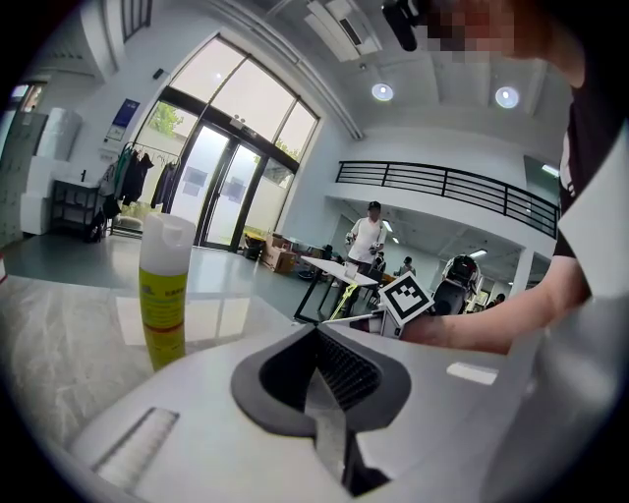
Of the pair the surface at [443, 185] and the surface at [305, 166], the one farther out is the surface at [305, 166].
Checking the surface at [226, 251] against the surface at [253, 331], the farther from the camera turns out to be the surface at [226, 251].
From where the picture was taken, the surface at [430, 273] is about 5.61 meters away.
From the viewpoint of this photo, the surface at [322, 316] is 1.87 meters away.
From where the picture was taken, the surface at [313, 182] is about 3.84 meters away.
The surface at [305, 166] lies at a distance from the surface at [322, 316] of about 3.47 meters.
